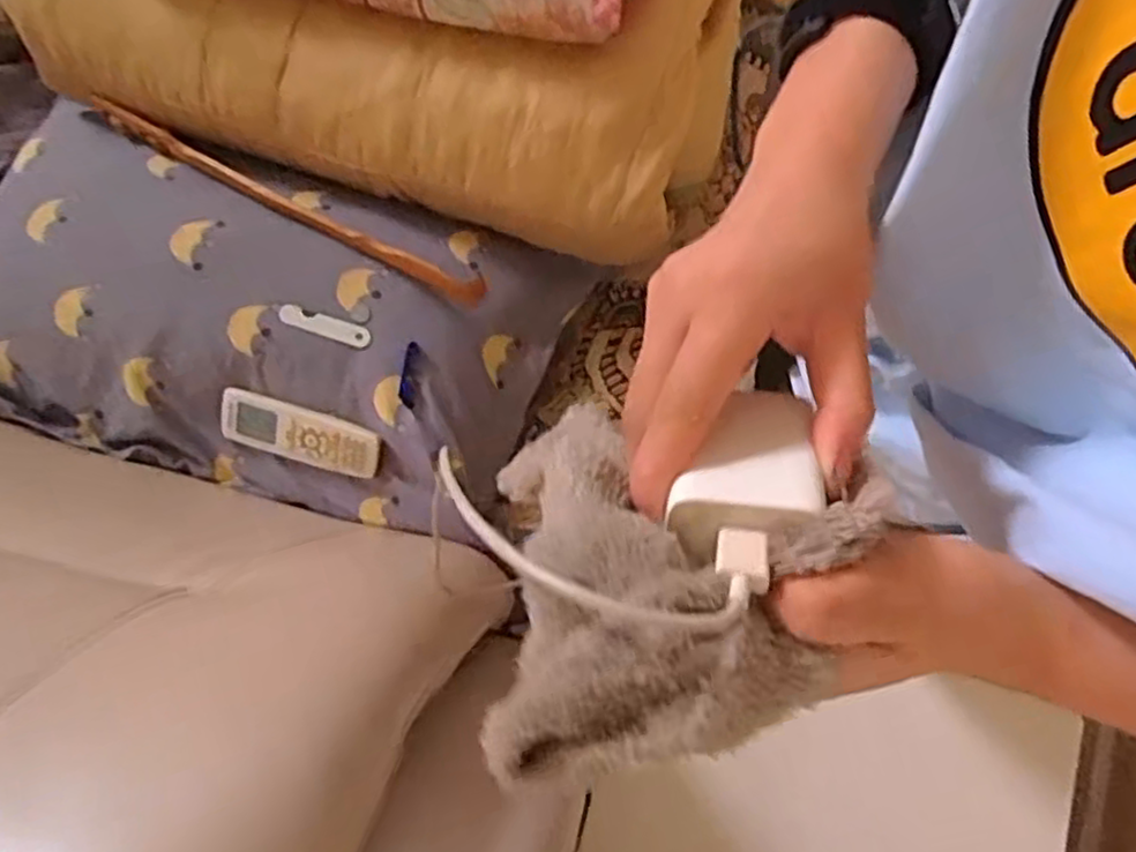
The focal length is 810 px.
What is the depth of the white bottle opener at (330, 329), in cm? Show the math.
Edges: (278, 310), (371, 341)
Actual size ≈ 9.4 cm
Apparent size = √((371 − 278)² + (341 − 310)²) = 98 px
Depth = focal length × actual size / apparent size = 810 × 9.4 / 98 = 77.7 cm
